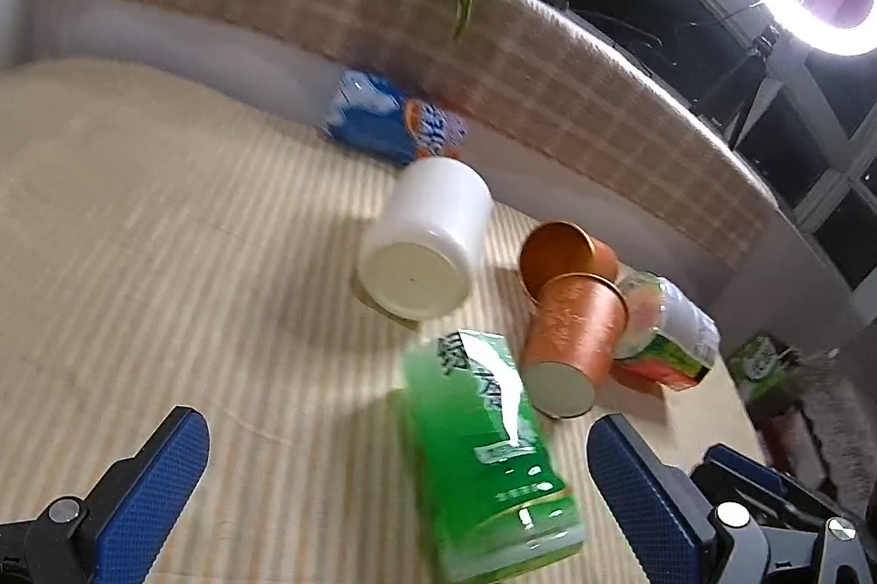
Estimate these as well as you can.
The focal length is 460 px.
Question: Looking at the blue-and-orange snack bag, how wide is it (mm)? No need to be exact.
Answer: 63

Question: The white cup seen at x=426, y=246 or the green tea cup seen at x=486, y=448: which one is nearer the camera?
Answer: green tea cup

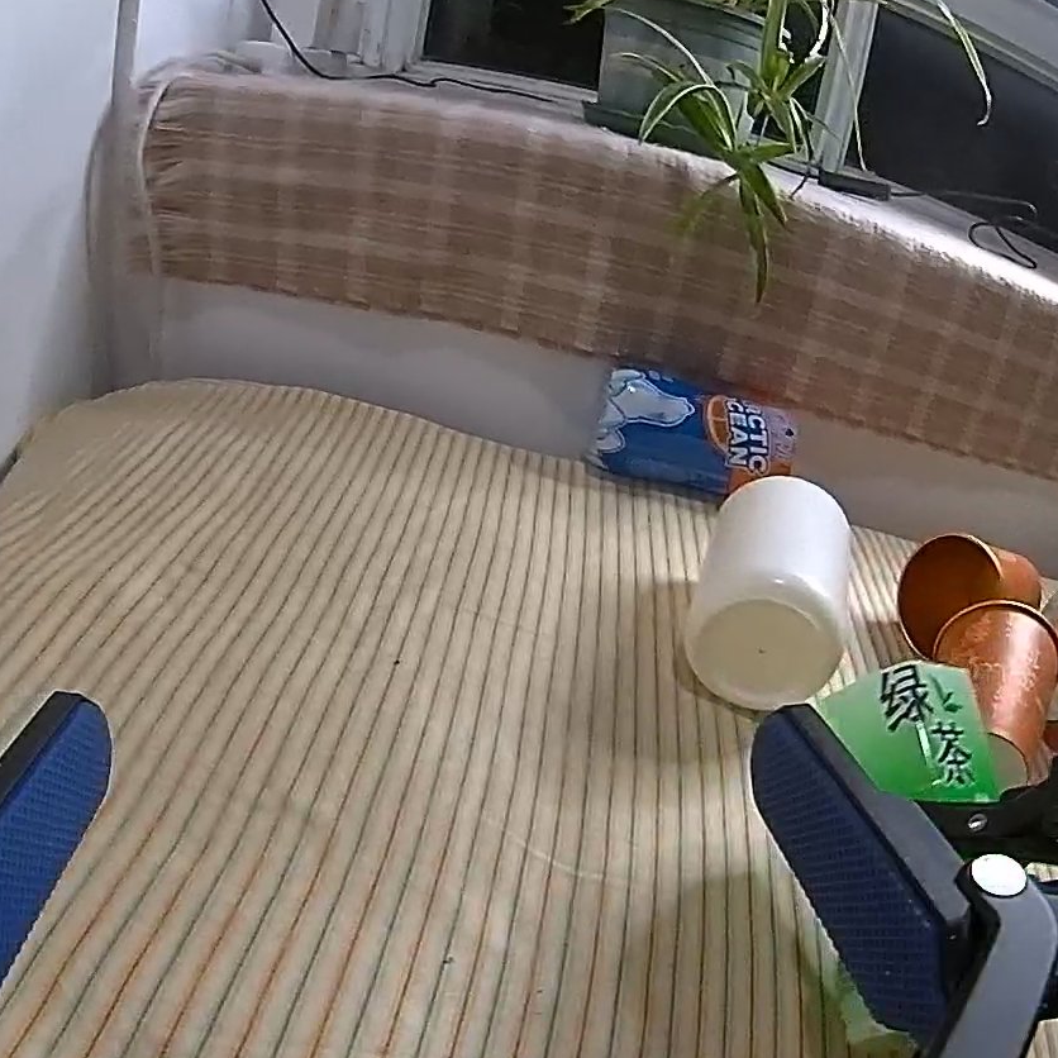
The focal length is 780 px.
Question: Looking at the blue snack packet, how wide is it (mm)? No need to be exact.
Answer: 64

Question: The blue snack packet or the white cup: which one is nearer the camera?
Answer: white cup

